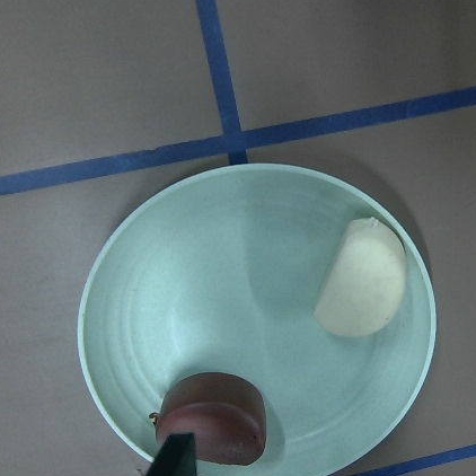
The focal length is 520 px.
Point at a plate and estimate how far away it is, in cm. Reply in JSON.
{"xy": [203, 283], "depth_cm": 30.3}
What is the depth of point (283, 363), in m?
0.324
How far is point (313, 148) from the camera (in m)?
0.292
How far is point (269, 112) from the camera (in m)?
0.283
